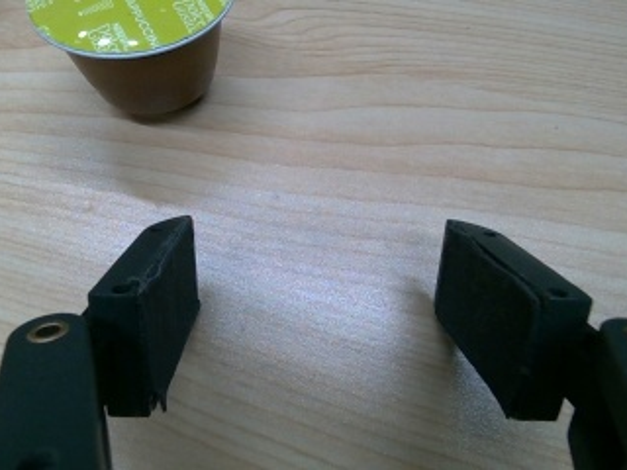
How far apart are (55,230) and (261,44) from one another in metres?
0.096

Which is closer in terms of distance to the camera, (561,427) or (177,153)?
(561,427)

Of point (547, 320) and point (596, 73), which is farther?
point (596, 73)

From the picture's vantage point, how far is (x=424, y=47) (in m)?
0.160

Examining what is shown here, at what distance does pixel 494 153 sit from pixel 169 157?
0.331 feet

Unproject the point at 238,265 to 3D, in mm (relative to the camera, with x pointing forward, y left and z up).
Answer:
(111, 20, -8)

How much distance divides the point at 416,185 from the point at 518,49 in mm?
78

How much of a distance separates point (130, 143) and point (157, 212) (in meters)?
0.027

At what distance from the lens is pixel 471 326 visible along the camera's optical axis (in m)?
0.085

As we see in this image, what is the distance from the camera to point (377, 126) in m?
0.139

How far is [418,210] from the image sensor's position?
0.410 ft

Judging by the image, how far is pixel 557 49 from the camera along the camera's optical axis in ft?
0.540

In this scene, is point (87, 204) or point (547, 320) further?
point (87, 204)

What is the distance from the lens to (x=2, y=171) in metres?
0.119

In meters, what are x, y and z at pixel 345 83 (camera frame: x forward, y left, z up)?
(0.148, -0.011, 0.052)

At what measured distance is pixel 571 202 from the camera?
0.131 metres

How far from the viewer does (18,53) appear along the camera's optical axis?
0.143m
